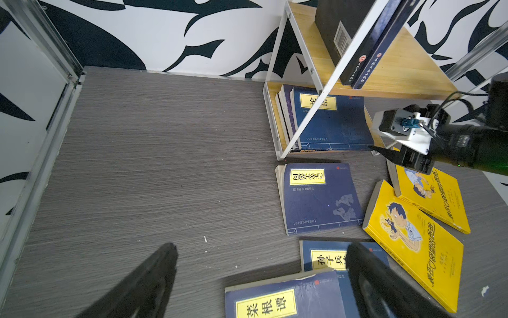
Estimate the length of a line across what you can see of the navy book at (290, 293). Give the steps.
Actual size: about 18.5 cm
Edge pixels: (225, 293), (340, 293)
Apparent size = 340 - 225 = 115 px
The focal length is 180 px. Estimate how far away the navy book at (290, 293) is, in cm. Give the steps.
Depth = focal length * actual size / apparent size = 180 * 18.5 / 115 = 29.0 cm
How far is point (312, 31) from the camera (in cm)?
28.9
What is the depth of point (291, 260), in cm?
32.0
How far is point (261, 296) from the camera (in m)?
0.27
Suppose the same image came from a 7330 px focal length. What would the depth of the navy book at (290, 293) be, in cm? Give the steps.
Depth = focal length * actual size / apparent size = 7330 * 18.5 / 115 = 1179.2 cm
